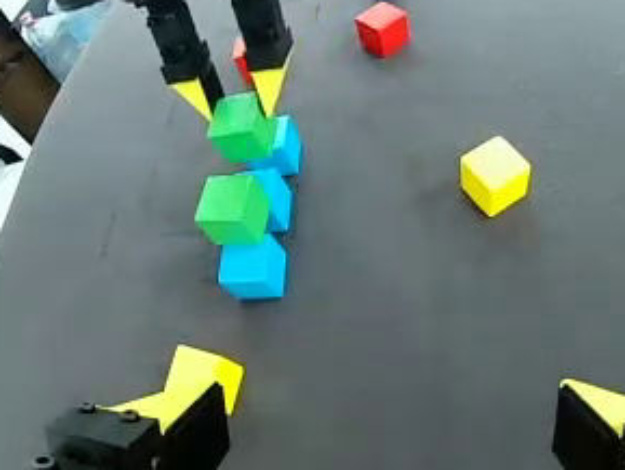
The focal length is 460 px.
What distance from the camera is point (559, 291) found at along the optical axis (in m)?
0.227

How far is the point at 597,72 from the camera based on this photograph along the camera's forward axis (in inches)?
11.19

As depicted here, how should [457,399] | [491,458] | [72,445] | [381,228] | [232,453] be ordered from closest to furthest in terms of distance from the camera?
[72,445] < [491,458] < [457,399] < [232,453] < [381,228]

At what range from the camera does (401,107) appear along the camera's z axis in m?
0.321

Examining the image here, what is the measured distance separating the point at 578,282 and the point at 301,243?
171 millimetres

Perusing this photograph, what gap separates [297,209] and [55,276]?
226 millimetres

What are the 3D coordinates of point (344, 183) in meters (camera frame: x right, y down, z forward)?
(0.021, -0.035, 0.303)

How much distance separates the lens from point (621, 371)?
0.195 m

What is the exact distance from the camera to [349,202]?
29.5 cm

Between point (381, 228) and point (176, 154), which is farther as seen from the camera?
point (176, 154)

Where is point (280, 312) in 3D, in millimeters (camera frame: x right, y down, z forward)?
(-20, 47, 274)

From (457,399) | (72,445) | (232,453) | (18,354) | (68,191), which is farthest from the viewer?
(68,191)

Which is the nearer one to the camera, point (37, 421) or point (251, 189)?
point (251, 189)

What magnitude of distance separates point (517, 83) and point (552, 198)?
10.3 centimetres

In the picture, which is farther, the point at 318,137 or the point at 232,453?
the point at 318,137

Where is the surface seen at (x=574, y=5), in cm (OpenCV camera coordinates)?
(22.9, -21.0, 32.4)

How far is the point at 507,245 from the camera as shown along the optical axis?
250 millimetres

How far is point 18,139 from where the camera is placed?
147.5cm

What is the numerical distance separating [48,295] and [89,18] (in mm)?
1895

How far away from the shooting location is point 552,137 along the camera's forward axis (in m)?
0.272

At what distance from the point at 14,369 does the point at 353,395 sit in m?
0.296

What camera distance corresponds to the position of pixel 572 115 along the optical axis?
0.902 feet

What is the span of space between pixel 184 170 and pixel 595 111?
1.039 feet
